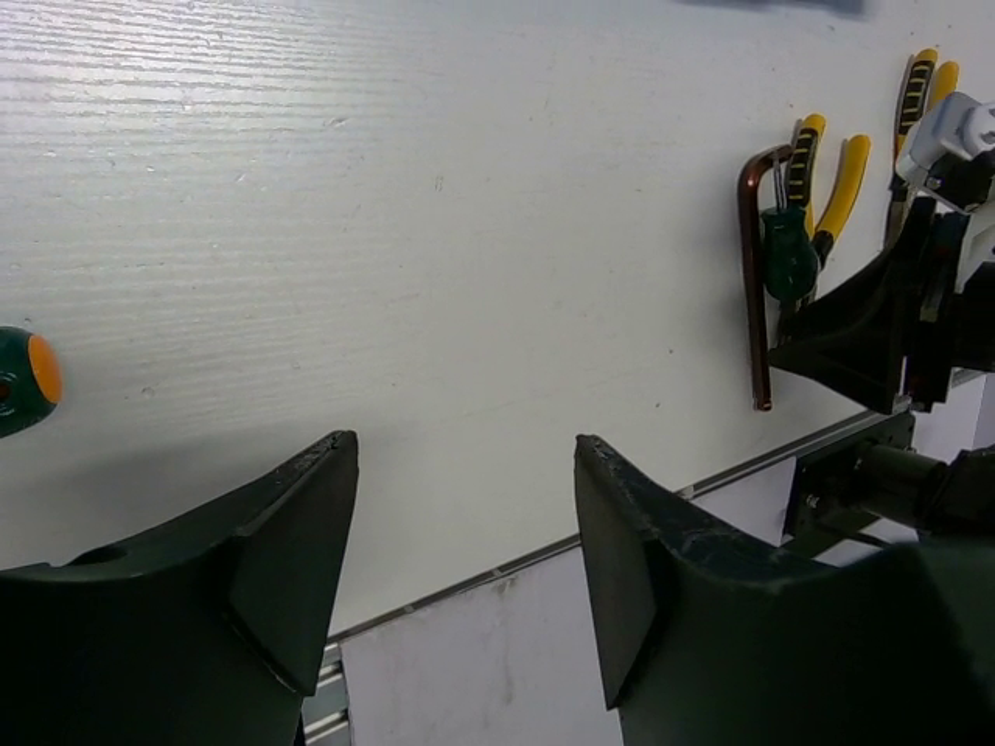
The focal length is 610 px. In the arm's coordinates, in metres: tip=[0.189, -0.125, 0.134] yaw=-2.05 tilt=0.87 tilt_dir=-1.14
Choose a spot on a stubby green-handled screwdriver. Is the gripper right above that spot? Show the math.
Stubby green-handled screwdriver: pixel (28, 366)
Going straight down, the gripper lands at: (297, 362)
Error right in the picture: about -0.087 m
Error up in the picture: about 0.014 m
Picture right, in the arm's axes = (cos(yaw), sin(yaw)) = (cos(-2.05), sin(-2.05)) = (-0.461, -0.887)
Picture up, in the arm's axes = (-sin(yaw), cos(yaw)) = (0.887, -0.461)
Move = error right * picture right + error up * picture up = -0.087 * (-0.461, -0.887) + 0.014 * (0.887, -0.461) = (0.053, 0.071) m
Goal = tip + move = (0.189, -0.125) + (0.053, 0.071) = (0.242, -0.054) m
Distance to move = sqrt(0.053^2 + 0.071^2) = 0.089 m
Lined up (within 0.02 m)? 0.089 >= 0.02, so no
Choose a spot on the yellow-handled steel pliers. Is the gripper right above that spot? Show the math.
Yellow-handled steel pliers: pixel (824, 232)
Going straight down, the gripper lands at: (297, 362)
Error right in the picture: about 0.370 m
Error up in the picture: about 0.051 m
Picture right, in the arm's axes = (cos(yaw), sin(yaw)) = (cos(-2.05), sin(-2.05)) = (-0.461, -0.887)
Picture up, in the arm's axes = (-sin(yaw), cos(yaw)) = (0.887, -0.461)
Move = error right * picture right + error up * picture up = 0.370 * (-0.461, -0.887) + 0.051 * (0.887, -0.461) = (-0.125, -0.352) m
Goal = tip + move = (0.189, -0.125) + (-0.125, -0.352) = (0.064, -0.477) m
Distance to move = sqrt((-0.125)^2 + (-0.352)^2) = 0.374 m
Lined up (within 0.02 m)? 0.374 >= 0.02, so no
